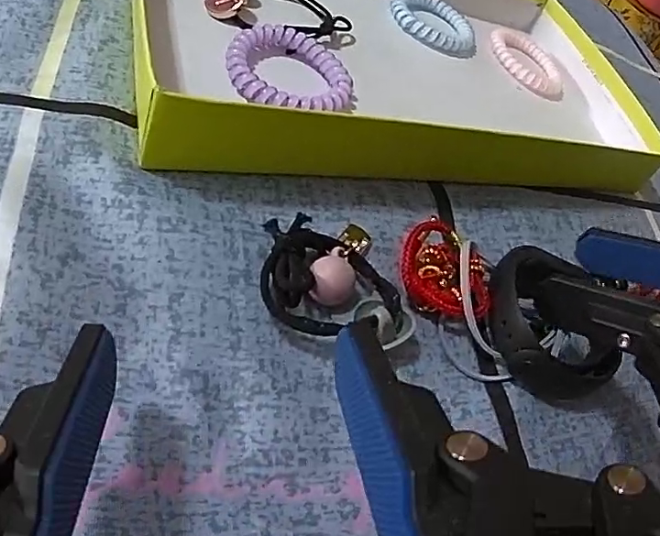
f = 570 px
Looking through the camera, point (115, 44) is about 20.2 cm away.
Taking depth into account, point (183, 452) and point (478, 362) are 10.1 cm apart.
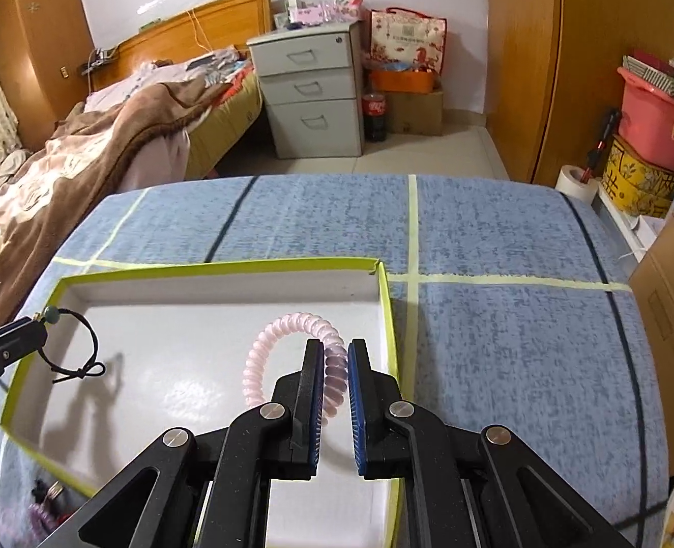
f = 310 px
Looking through the camera, point (550, 71) is about 55.8 cm away.
Taking depth into account, point (546, 209) and point (550, 71) are 70.2 cm apart.
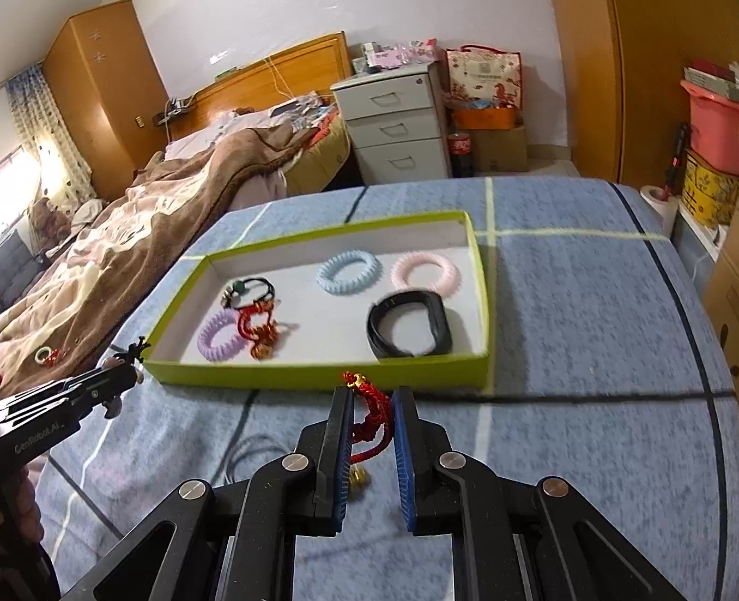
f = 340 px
Looking through the camera, point (158, 102) is about 176.5 cm away.
Taking depth into account, point (508, 200) and point (436, 170) are 111.5 cm apart.
